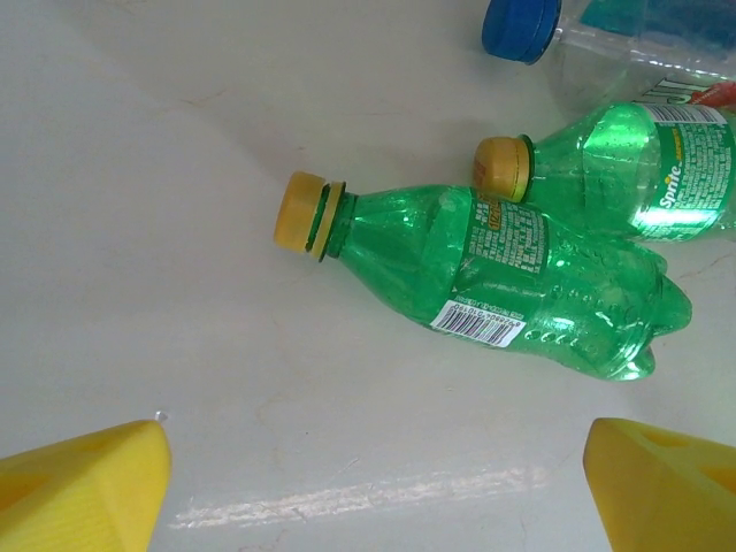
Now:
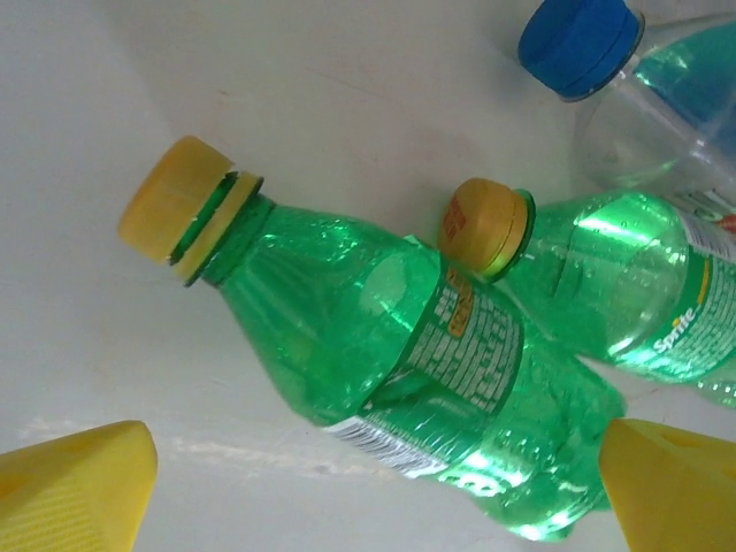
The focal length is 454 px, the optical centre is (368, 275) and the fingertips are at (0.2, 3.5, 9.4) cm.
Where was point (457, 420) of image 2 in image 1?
[517, 284]
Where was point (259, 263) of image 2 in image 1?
[358, 233]
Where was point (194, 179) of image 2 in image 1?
[309, 192]
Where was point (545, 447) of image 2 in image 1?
[597, 298]
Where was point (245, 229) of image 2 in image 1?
[344, 214]
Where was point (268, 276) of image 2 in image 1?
[365, 238]
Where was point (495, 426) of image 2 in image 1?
[546, 283]
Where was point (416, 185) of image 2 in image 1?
[446, 162]
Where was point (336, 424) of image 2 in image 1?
[439, 314]
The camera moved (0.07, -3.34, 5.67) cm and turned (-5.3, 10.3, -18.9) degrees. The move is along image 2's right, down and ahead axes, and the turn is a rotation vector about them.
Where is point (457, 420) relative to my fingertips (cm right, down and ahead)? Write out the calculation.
Same point in image 1: (517, 284)
Lens distortion: small
With the camera's turn undone = (517, 284) rotated by (5.3, -10.3, 18.9) degrees = (428, 276)
Disparity in y = 276 - 420 = -144 px
Pixels from centre = 276 - 275 = 1 px
Depth = (focal length * move down - pixels from centre * move ahead) / disparity = (454 * (-3.34) - 1 * 5.67) / (-144) = (-1516.36 - 5.67) / (-144) = -1522.03 / (-144) = 10.6 cm
Right of the camera = (x - centre x) * depth / focal length = (457 - 368) * 10.6 / 454 = 2.1 cm
Down from the camera = (y - centre y) * depth / focal length = (420 - 275) * 10.6 / 454 = 3.4 cm
Offset = (right, down, depth) - fingertips = (2.1, 3.4, 10.6) - (0.2, 3.5, 9.4) = (1.9, -0.1, 1.2) cm
Would the fingertips close on that exact spot? maybe
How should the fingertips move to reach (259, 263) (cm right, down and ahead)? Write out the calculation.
Same point in image 1: (358, 233)
Lens distortion: small
With the camera's turn undone = (358, 233) rotated by (5.3, -10.3, 18.9) degrees = (298, 175)
Disparity in y = 175 - 263 = -88 px
Pixels from centre = 175 - 275 = -100 px
Depth = (focal length * move down - pixels from centre * move ahead) / disparity = (454 * (-3.34) - (-100) * 5.67) / (-88) = (-1516.36 - (-567)) / (-88) = -949.36 / (-88) = 10.8 cm
Right of the camera = (x - centre x) * depth / focal length = (259 - 368) * 10.8 / 454 = -2.6 cm
Down from the camera = (y - centre y) * depth / focal length = (263 - 275) * 10.8 / 454 = -0.3 cm
Offset = (right, down, depth) - fingertips = (-2.6, -0.3, 10.8) - (0.2, 3.5, 9.4) = (-2.8, -3.8, 1.4) cm
Would the fingertips close on that exact spot? no
